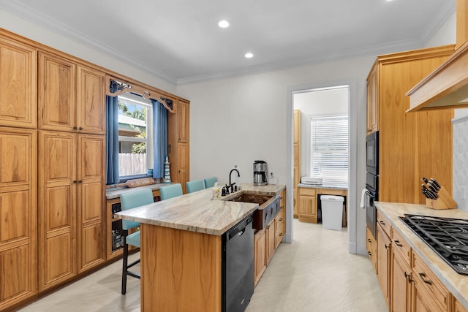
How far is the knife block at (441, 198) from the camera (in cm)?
195.7
